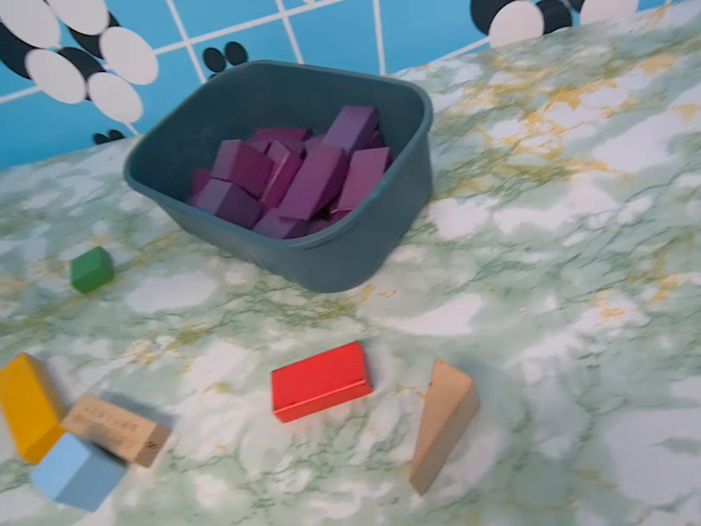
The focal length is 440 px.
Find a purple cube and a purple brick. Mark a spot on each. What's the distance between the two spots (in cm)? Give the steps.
Purple cube: pixel (243, 165), depth ≈ 32.5 cm
Purple brick: pixel (225, 201), depth ≈ 31.1 cm
Offset in the image plane ≈ 2.9 cm
Depth offset = 32.5 - 31.1 = 1.4 cm
Straight-line distance = sqrt(offset in the image plane^2 + depth offset^2) = sqrt(2.9^2 + 1.4^2) = 3.2 cm
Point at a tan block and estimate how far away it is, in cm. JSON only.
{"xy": [128, 435], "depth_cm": 28.3}
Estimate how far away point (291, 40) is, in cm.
46.5
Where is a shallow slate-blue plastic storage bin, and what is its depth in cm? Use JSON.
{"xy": [256, 96], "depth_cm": 41.9}
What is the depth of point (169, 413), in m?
0.301
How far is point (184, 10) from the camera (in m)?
0.440
